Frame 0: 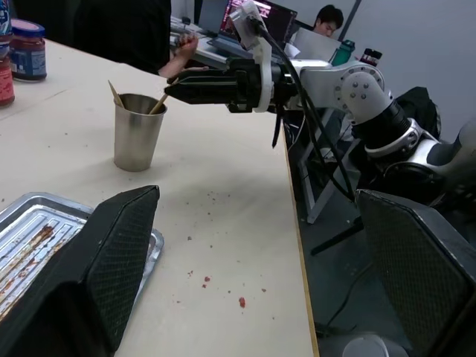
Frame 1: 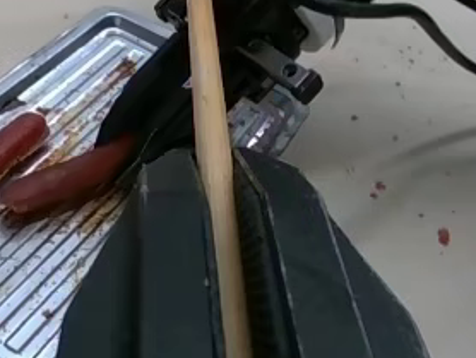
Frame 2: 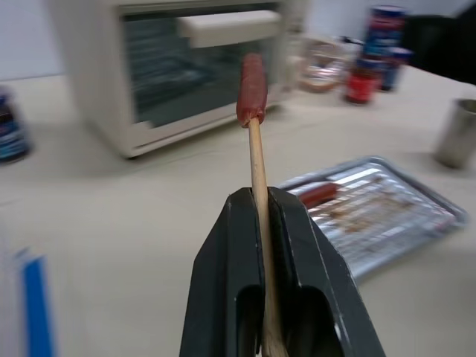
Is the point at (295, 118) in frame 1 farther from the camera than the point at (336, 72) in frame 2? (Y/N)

N

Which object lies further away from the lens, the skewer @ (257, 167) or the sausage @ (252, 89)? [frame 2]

The sausage

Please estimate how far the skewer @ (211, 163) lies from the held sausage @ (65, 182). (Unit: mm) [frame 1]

Approx. 211 mm

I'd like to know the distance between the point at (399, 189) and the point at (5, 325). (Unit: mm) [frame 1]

Approx. 203 mm

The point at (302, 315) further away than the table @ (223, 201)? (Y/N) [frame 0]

N

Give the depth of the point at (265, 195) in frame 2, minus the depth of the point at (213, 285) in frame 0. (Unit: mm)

-185 mm

